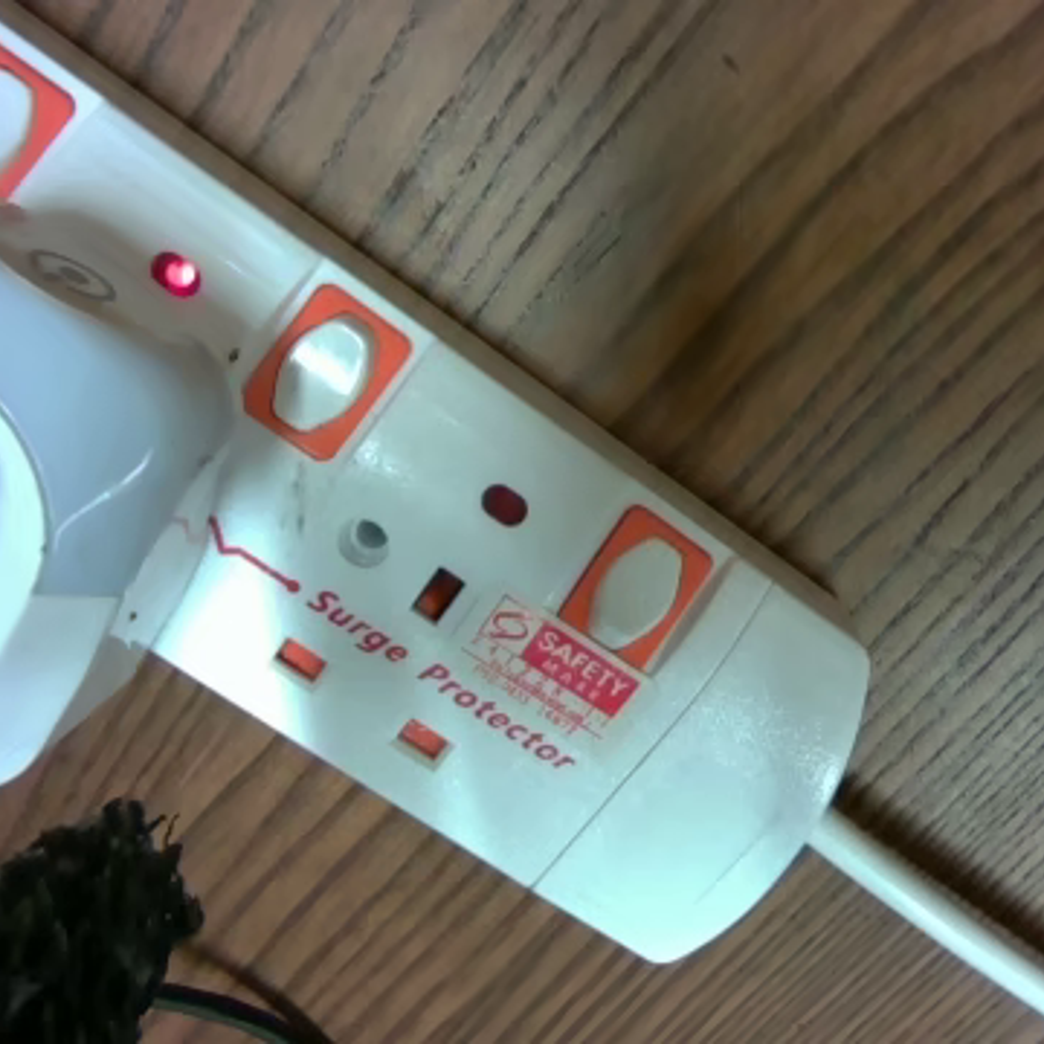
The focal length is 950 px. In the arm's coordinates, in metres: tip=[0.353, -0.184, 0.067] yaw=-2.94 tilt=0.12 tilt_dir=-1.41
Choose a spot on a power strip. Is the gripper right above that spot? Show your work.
Power strip: pixel (482, 610)
Going straight down, the gripper lands at: (638, 655)
Error right in the image: about -0.023 m
Error up in the image: about 0.007 m
Image right, in the arm's axes = (cos(yaw), sin(yaw)) = (cos(-2.94), sin(-2.94)) = (-0.980, -0.200)
Image up, in the arm's axes = (-sin(yaw), cos(yaw)) = (0.200, -0.980)
Move = error right * image right + error up * image up = -0.023 * (-0.980, -0.200) + 0.007 * (0.200, -0.980) = (0.024, -0.002) m
Goal = tip + move = (0.353, -0.184) + (0.024, -0.002) = (0.377, -0.186) m
Length of the move = sqrt(0.024^2 + (-0.002)^2) = 0.024 m
Lined up (within 0.02 m)? 0.024 >= 0.02, so no
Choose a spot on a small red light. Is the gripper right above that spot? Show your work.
Small red light: pixel (172, 271)
Going straight down, the gripper lands at: (638, 655)
Error right in the image: about -0.064 m
Error up in the image: about 0.055 m
Image right, in the arm's axes = (cos(yaw), sin(yaw)) = (cos(-2.94), sin(-2.94)) = (-0.980, -0.200)
Image up, in the arm's axes = (-sin(yaw), cos(yaw)) = (0.200, -0.980)
Move = error right * image right + error up * image up = -0.064 * (-0.980, -0.200) + 0.055 * (0.200, -0.980) = (0.074, -0.041) m
Goal = tip + move = (0.353, -0.184) + (0.074, -0.041) = (0.427, -0.225) m
Length of the move = sqrt(0.074^2 + (-0.041)^2) = 0.085 m
Lined up (within 0.02 m)? 0.085 >= 0.02, so no
